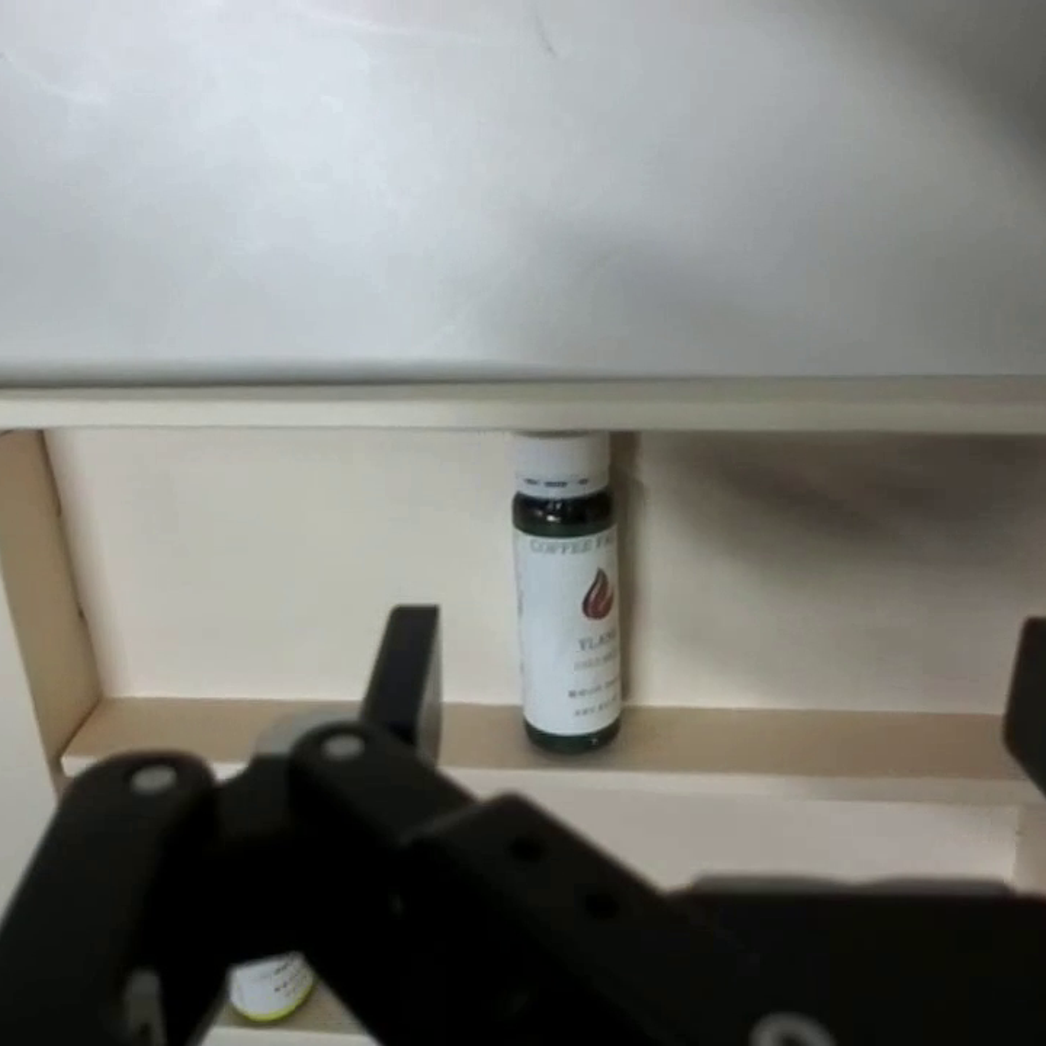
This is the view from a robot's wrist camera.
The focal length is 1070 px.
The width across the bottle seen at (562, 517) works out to two centimetres.
